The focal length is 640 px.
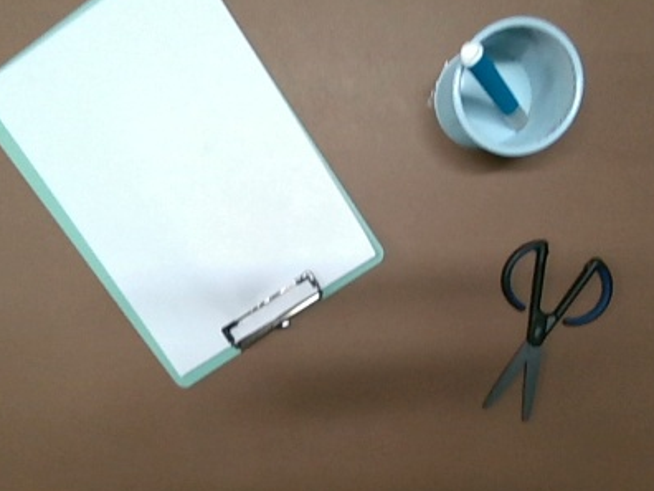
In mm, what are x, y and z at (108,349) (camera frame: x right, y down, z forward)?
(-198, 94, 572)

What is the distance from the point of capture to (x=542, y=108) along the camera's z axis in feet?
1.662

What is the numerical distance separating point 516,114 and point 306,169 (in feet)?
0.581

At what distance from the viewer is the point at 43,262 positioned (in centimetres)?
56.4

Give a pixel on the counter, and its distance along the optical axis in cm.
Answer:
(344, 453), 57.9 cm

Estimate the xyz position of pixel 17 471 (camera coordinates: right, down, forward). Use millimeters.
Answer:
(-294, 214, 588)

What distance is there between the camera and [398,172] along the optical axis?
21.62 inches

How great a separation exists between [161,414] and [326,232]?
0.227 m

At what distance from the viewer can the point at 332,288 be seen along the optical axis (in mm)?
559

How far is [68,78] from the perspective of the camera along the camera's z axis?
0.544 meters

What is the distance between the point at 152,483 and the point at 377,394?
0.229 metres

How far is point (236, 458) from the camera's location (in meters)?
0.582

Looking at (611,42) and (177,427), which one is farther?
(177,427)

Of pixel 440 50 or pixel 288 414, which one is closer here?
pixel 440 50

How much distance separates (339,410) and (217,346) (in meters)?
0.125

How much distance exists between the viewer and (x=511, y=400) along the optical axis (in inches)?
22.44

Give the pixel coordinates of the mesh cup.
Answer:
(516,83)

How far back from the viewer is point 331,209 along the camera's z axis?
21.66 inches
